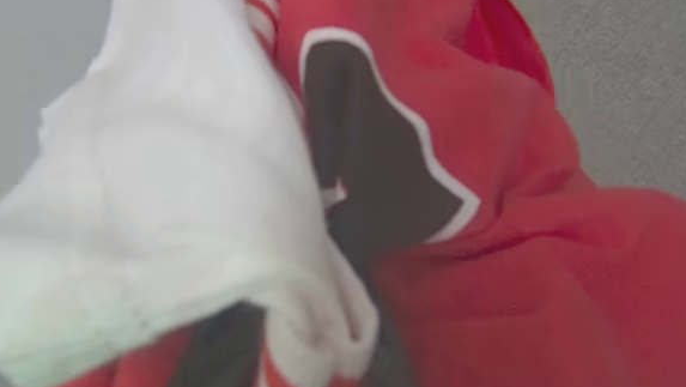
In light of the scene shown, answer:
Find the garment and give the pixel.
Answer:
[553,342]

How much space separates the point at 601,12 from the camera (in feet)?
1.158

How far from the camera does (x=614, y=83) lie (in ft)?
1.104

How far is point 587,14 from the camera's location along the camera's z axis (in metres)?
0.355

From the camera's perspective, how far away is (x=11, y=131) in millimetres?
455
